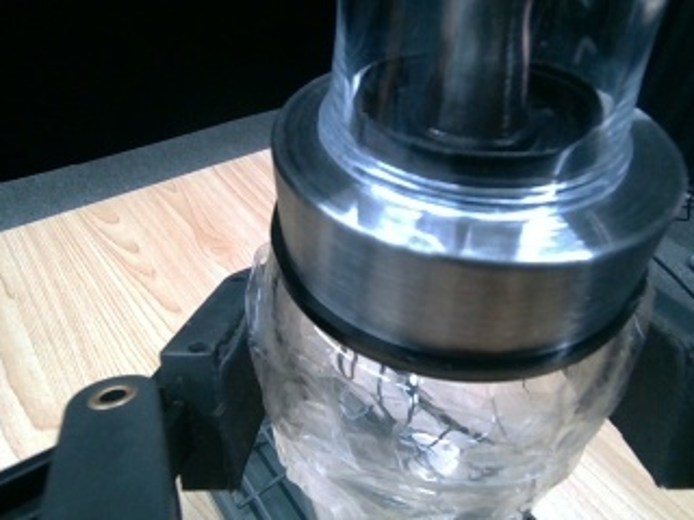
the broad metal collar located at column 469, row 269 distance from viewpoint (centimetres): 4.9
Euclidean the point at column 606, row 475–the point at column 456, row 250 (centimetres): 32.0
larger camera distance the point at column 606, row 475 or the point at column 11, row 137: point at column 11, row 137
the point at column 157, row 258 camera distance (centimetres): 41.8
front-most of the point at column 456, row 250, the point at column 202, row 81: point at column 456, row 250
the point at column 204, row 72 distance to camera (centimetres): 166.4
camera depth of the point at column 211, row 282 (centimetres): 39.9
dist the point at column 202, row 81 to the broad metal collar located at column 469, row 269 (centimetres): 181.9
